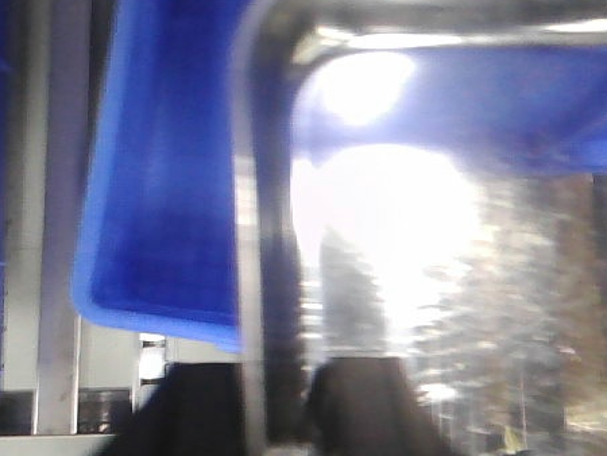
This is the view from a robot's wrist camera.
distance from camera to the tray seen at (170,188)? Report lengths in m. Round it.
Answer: About 0.63 m.
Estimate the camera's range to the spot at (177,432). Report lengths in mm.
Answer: Around 97 mm.
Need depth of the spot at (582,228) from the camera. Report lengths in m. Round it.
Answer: It's roughly 0.19 m from the lens.
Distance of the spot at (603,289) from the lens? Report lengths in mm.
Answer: It's 192 mm away.
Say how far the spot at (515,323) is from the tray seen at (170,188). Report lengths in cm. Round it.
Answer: approx 48 cm
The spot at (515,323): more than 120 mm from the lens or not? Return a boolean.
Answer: True
